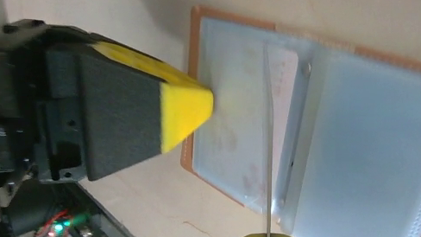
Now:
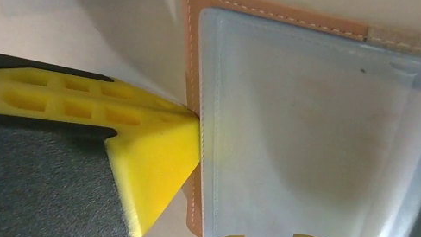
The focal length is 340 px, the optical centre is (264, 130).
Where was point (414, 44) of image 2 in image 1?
[291, 32]
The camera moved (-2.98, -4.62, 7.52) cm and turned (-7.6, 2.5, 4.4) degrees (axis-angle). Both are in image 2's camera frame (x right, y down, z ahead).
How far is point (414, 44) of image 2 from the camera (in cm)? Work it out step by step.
Same point in image 1: (291, 32)
Lens distortion: small
Without the rotation = (291, 32) rotated by (7.6, -2.5, -4.4) degrees = (267, -20)
Disparity in x = 267 - 414 = -147 px
Pixels from centre = 267 - 264 = 3 px
Depth = (focal length * move right - pixels from centre * move ahead) / disparity = (340 * (-2.98) - 3 * 7.52) / (-147) = (-1013.2 - 22.56) / (-147) = -1035.76 / (-147) = 7.0 cm
